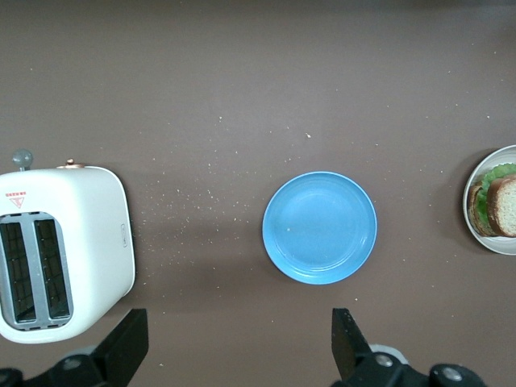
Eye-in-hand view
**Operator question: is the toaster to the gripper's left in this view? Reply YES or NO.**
YES

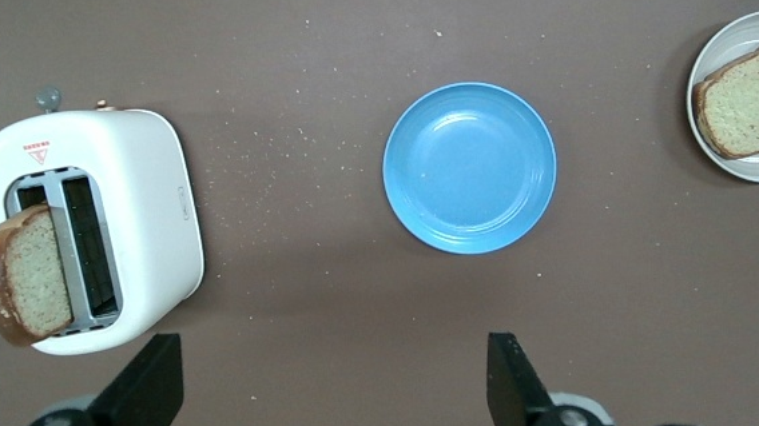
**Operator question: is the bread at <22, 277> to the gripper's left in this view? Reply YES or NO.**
YES

